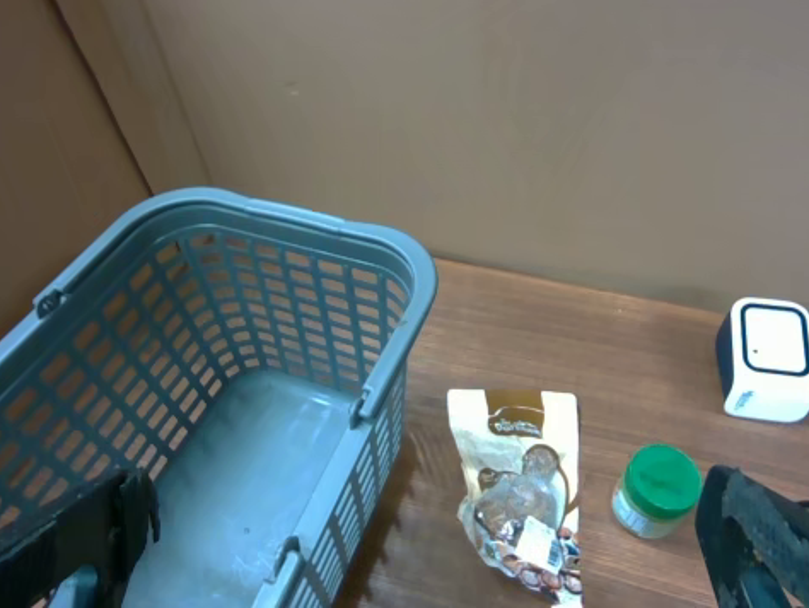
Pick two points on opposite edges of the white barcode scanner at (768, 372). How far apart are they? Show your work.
True size ≈ 13.8 cm
Edges: (768, 299), (768, 419)
Size in pixels = 419 - 299 = 120 px
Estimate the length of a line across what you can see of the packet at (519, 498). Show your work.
True size ≈ 12.2 cm
Edges: (465, 499), (577, 497)
Size in pixels = sqrt((577 - 465)^2 + (499 - 497)^2) = 112 px
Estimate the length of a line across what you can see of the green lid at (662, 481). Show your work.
True size ≈ 6.9 cm
Edges: (645, 511), (681, 451)
Size in pixels = sqrt((681 - 645)^2 + (511 - 451)^2) = 70 px
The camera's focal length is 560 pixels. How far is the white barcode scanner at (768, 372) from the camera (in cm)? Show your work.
Depth = focal length * true size / size in pixels = 560 * 13.8 / 120 = 64.4 cm
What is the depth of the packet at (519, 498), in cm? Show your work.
Depth = focal length * true size / size in pixels = 560 * 12.2 / 112 = 61.0 cm
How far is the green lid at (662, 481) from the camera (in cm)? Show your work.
Depth = focal length * true size / size in pixels = 560 * 6.9 / 70 = 55.2 cm
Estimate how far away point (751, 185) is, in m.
0.628
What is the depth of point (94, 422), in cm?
50.3
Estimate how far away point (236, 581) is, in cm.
53.2
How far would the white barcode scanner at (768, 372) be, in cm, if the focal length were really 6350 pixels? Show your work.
Depth = focal length * true size / size in pixels = 6350 * 13.8 / 120 = 730.2 cm
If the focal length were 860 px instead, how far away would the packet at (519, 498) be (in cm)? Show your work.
Depth = focal length * true size / size in pixels = 860 * 12.2 / 112 = 93.7 cm
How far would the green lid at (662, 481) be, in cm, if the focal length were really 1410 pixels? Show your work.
Depth = focal length * true size / size in pixels = 1410 * 6.9 / 70 = 139.0 cm
